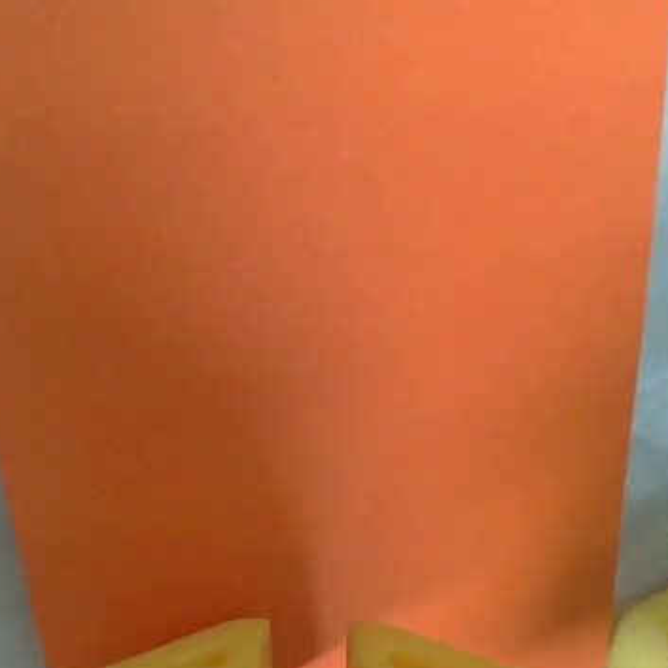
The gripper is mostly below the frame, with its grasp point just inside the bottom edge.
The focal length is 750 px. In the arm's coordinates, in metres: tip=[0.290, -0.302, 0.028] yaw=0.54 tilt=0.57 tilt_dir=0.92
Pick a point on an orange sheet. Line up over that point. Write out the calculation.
Orange sheet: at (299, 193)
Going straight down, the gripper lands at: (274, 618)
Offset right in the picture ≈ 0.003 m
Offset up in the picture ≈ 0.056 m
Picture right, in the arm's axes = (cos(yaw), sin(yaw)) = (cos(0.54), sin(0.54)) = (0.858, 0.514)
Picture up, in the arm's axes = (-sin(yaw), cos(yaw)) = (-0.514, 0.858)
Move = offset right × picture right + offset up × picture up = 0.003 × (0.858, 0.514) + 0.056 × (-0.514, 0.858) = (-0.026, 0.050) m
Goal = tip + move = (0.290, -0.302) + (-0.026, 0.050) = (0.264, -0.252) m
Length of the move = √((-0.026)² + 0.050²) = 0.056 m
Lined up to begin with (within 0.02 m)? 0.056 ≥ 0.02, so no
